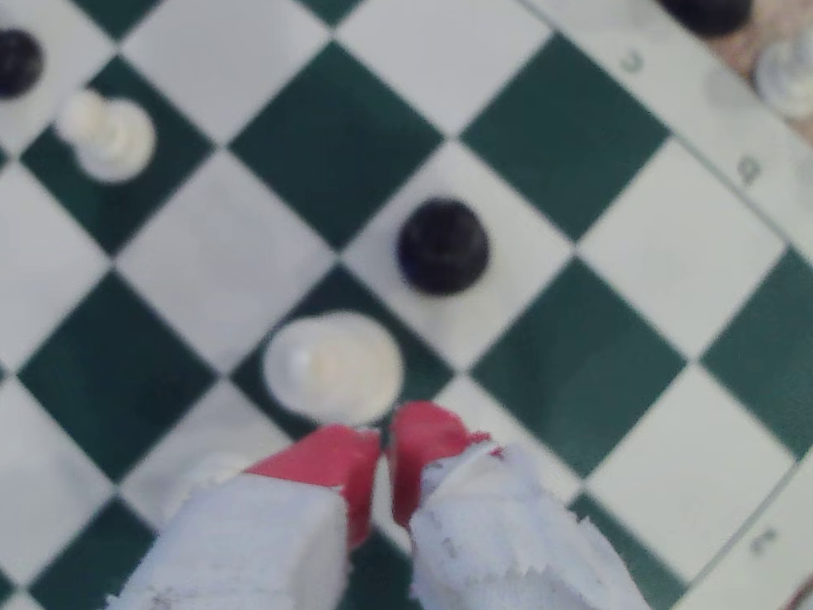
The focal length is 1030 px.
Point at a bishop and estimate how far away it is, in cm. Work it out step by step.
Location: (441, 246)
Endpoints: (396, 247), (489, 247)
Span in pixels = 489 - 396 = 93 px
Physical span ≈ 1.9 cm
Depth = focal length * physical span / span in pixels = 1030 * 1.9 / 93 = 21.0 cm
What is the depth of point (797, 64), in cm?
19.5
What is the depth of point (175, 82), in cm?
23.1
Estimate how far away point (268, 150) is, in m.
0.226
